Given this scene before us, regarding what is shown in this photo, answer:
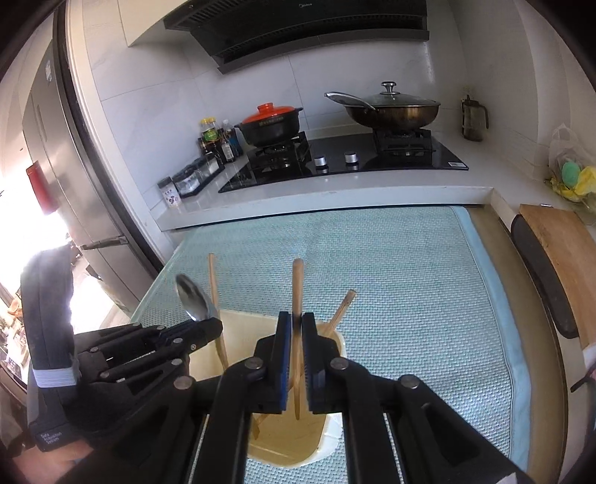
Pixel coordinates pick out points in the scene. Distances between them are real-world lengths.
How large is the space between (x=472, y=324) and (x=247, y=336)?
1.007 ft

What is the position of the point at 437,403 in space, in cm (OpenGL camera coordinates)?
(4.5, -4.6, -5.1)

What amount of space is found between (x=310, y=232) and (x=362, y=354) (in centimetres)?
29.3

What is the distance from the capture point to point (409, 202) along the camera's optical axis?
0.47 meters

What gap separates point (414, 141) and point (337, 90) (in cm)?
44.7

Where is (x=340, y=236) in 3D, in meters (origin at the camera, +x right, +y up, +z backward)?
(0.095, 0.044, -0.464)

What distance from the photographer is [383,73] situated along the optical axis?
659 mm

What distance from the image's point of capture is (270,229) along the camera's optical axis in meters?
0.55

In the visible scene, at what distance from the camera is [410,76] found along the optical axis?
63.0 cm

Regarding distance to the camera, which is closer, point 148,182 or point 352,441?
point 352,441

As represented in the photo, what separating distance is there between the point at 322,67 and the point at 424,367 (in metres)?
1.05

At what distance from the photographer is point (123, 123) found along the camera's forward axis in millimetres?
508

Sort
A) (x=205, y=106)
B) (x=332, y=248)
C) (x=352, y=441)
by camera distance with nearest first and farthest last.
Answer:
(x=352, y=441)
(x=332, y=248)
(x=205, y=106)

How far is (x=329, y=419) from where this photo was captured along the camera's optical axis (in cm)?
12.9

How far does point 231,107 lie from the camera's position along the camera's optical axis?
892 mm

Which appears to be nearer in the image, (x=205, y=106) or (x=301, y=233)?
(x=301, y=233)

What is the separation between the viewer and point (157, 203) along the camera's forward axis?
70.6 centimetres

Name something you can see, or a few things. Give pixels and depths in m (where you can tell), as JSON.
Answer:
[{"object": "wooden chopstick", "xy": [297, 283], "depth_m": 0.140}, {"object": "green mat", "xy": [410, 298], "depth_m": 0.317}, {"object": "fridge", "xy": [56, 156]}, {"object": "wooden board", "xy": [559, 253]}]
